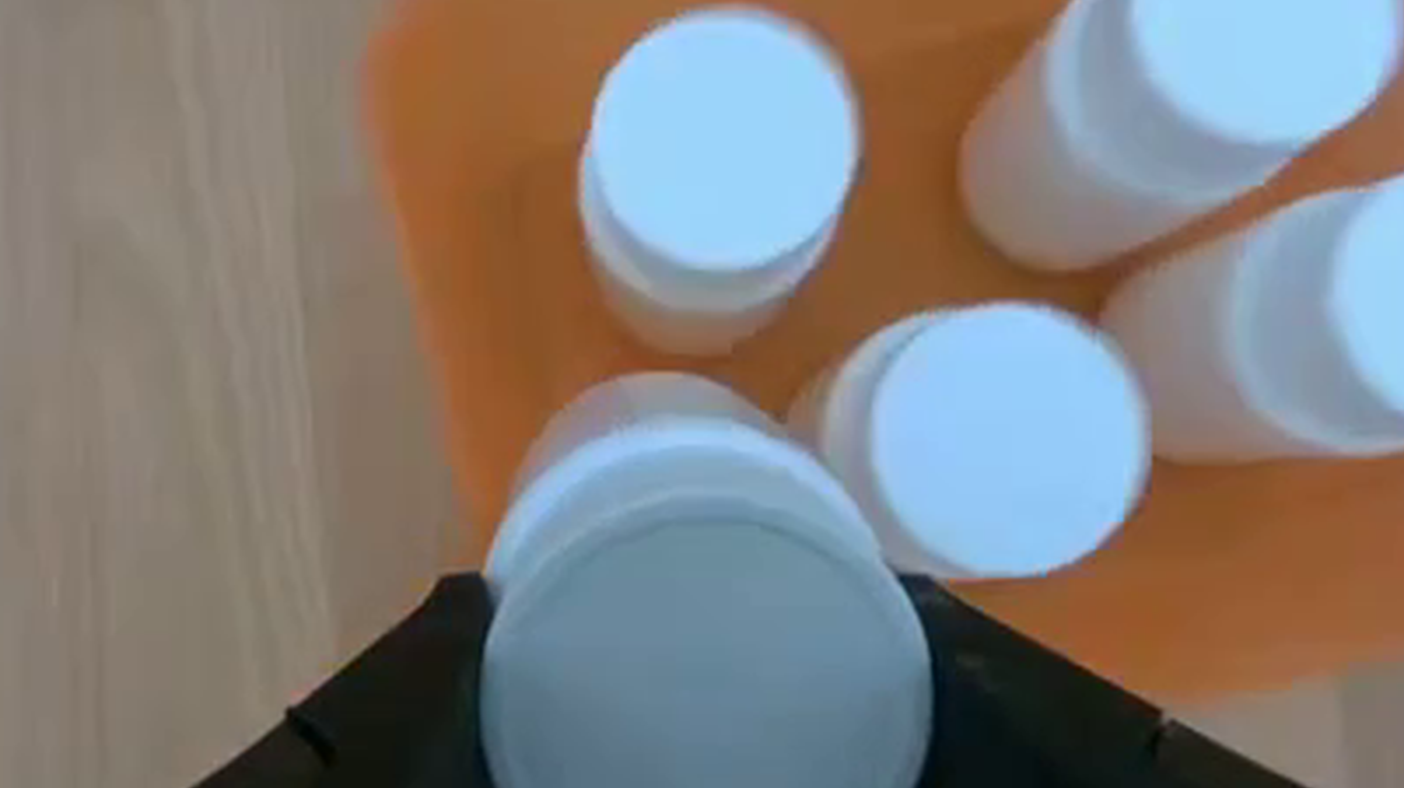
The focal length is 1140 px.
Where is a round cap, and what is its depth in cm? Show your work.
Location: (723, 141)
Edge pixels: (589, 140), (856, 140)
Size in pixels = 856 − 589 = 267 px
Real size ≈ 3.8 cm
Depth = focal length × real size ÷ size in pixels = 1140 × 3.8 ÷ 267 = 16.2 cm
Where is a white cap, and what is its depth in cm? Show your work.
Location: (1003, 411)
Edge pixels: (866, 439), (1146, 439)
Size in pixels = 1146 − 866 = 280 px
Real size ≈ 3.7 cm
Depth = focal length × real size ÷ size in pixels = 1140 × 3.7 ÷ 280 = 15.1 cm
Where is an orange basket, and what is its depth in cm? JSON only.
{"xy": [1283, 569], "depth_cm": 22.2}
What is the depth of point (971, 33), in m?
0.233
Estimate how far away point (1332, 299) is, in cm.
14.3
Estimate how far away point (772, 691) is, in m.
0.083
